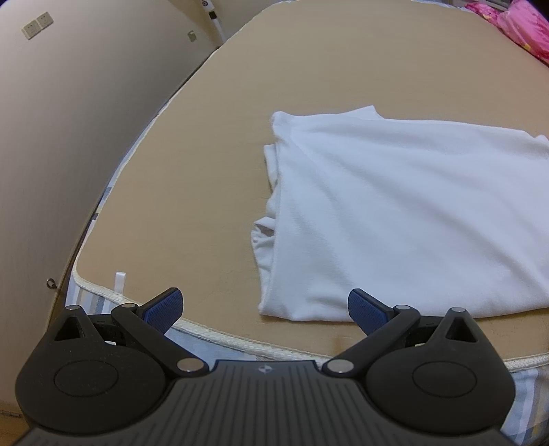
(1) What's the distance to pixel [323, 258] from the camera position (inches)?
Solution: 10 in
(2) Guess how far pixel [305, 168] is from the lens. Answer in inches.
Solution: 12 in
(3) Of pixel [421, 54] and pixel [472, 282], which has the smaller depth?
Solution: pixel [472, 282]
